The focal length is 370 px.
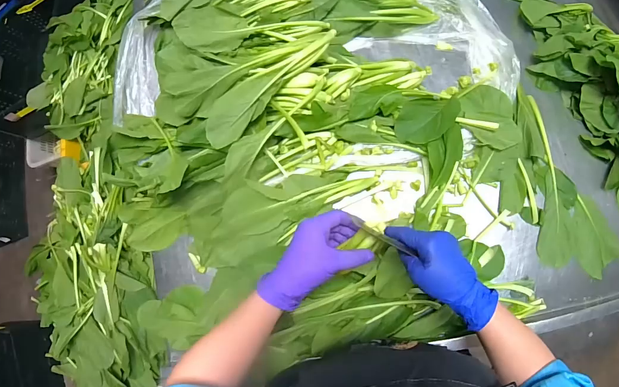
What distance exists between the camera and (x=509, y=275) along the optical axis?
0.52m

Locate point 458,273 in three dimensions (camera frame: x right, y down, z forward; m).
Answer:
(0.169, 0.081, 0.380)

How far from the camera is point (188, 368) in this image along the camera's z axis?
33.9 cm

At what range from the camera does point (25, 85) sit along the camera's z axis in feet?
3.82

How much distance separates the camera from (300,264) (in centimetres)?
38.8

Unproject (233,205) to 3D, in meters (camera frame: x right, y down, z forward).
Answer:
(-0.108, 0.016, 0.516)

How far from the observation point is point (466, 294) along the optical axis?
1.225 ft

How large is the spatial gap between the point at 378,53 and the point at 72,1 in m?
1.04

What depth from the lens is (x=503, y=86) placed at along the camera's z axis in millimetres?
557

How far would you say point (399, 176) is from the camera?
1.844 feet

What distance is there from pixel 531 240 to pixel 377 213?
274 mm

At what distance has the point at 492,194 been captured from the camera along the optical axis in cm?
54.5

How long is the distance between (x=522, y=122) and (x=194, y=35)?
0.55 meters

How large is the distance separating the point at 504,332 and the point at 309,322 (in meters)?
0.26

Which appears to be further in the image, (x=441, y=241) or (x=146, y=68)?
(x=146, y=68)

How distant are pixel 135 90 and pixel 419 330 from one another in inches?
25.04

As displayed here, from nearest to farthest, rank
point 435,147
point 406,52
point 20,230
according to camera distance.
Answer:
point 435,147, point 406,52, point 20,230

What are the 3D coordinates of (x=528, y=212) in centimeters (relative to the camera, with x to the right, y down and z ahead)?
(36.8, 1.2, 53.4)

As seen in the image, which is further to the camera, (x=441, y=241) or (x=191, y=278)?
(x=191, y=278)

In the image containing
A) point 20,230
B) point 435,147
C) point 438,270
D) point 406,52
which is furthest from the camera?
point 20,230

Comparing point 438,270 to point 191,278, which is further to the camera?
point 191,278

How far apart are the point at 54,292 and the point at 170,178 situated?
57.1cm

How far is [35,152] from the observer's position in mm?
1211
